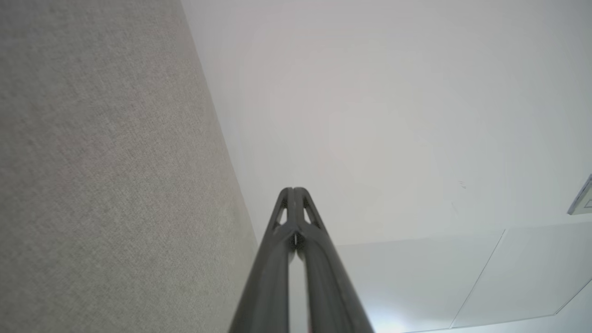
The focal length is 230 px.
Measure the straight-line distance from the spot at pixel (470, 247) to the spot at pixel (168, 166). [m] Reply in plain English.
=> The segment joining the spot at pixel (470, 247) and the spot at pixel (168, 166) has a length of 1.005 m.
So how far is the spot at pixel (291, 152) from the spot at pixel (524, 220) (m)? Reply in plain English.
=> Between the spot at pixel (291, 152) and the spot at pixel (524, 220), the distance is 0.783 m.
Depth to the spot at pixel (299, 122), please. [m] Reply in plain English.
=> The spot at pixel (299, 122) appears at a camera distance of 0.592 m.
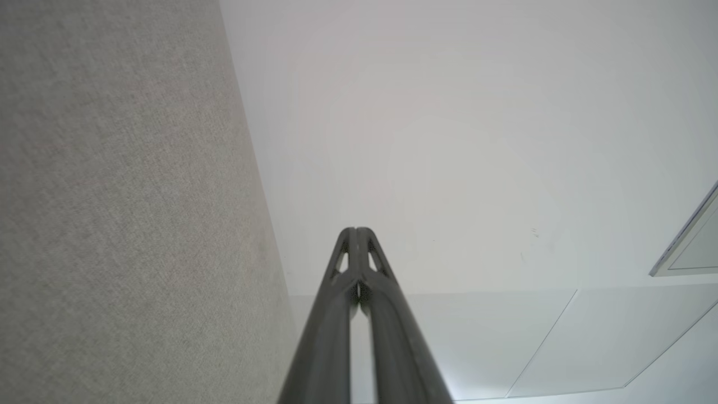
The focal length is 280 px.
Measure the straight-line distance from the spot at pixel (604, 55) to the spot at pixel (459, 26). [m] Reply in plain English.
=> The segment joining the spot at pixel (604, 55) and the spot at pixel (459, 26) has a length of 0.249 m.
So how far is the spot at pixel (143, 255) from the spot at pixel (108, 228) (m)? Reply in plain English.
=> Between the spot at pixel (143, 255) and the spot at pixel (108, 228), the distance is 0.032 m.
Depth to the spot at pixel (198, 161), please. [m] Reply in plain English.
=> The spot at pixel (198, 161) appears at a camera distance of 0.241 m.
